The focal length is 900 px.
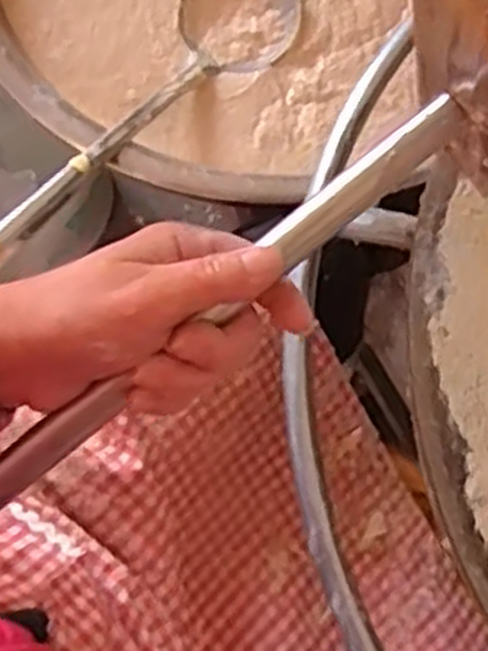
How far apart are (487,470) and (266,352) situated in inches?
6.69

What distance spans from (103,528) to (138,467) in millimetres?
37

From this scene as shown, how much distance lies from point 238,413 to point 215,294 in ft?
0.789

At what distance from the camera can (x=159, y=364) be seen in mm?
364

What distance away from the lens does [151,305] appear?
0.348 metres

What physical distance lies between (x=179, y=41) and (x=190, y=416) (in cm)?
37.7

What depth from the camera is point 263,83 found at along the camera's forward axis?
0.767 m

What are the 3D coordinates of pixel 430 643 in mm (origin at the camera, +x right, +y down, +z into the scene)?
(125, 207, 614)

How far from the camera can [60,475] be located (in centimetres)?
52.9

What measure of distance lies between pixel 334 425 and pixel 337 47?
1.123 ft

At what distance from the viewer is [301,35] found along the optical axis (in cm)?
77.1

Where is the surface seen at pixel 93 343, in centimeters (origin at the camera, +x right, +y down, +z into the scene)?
(-5.5, 0.6, 34.7)

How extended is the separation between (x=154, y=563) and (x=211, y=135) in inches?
14.54

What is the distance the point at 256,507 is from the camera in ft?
1.996

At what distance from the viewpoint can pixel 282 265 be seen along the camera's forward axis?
0.364 meters

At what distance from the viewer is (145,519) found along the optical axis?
1.763 feet

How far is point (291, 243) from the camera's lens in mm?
368

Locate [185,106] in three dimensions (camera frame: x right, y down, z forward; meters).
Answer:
(-0.050, -0.188, 0.762)
